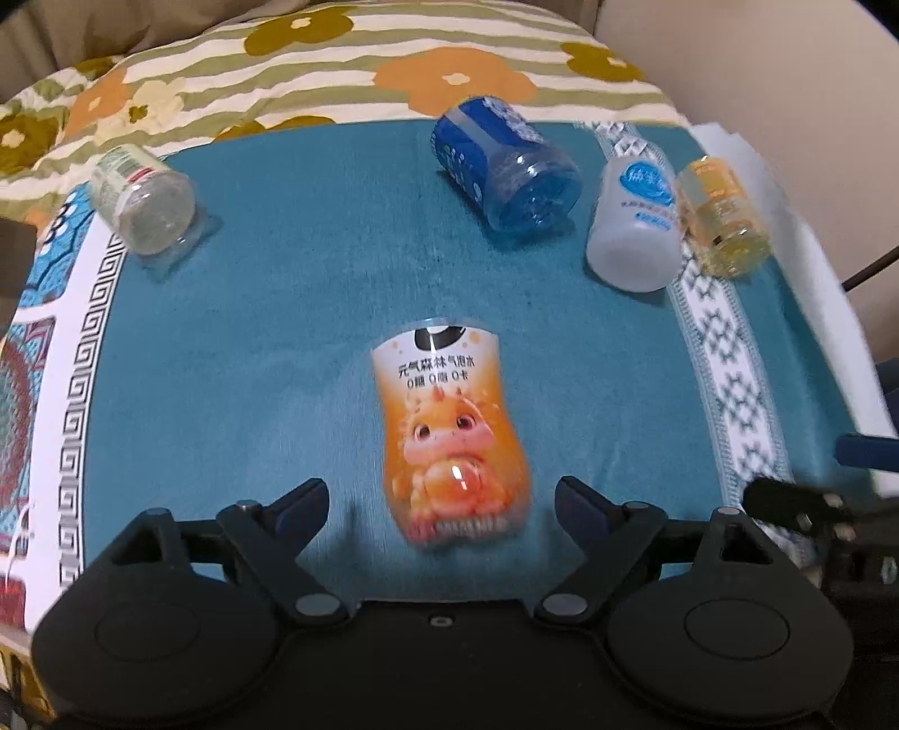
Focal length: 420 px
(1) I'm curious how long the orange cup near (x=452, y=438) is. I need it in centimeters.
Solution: My estimate is 8.3 centimeters.
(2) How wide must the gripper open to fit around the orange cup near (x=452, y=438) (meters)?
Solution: Best guess: 0.051 meters.
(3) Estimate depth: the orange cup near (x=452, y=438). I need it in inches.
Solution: Looks like 5.9 inches.
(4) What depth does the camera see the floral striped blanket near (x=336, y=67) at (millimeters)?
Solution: About 610 millimeters.
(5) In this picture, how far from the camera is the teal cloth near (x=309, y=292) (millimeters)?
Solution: About 235 millimeters.
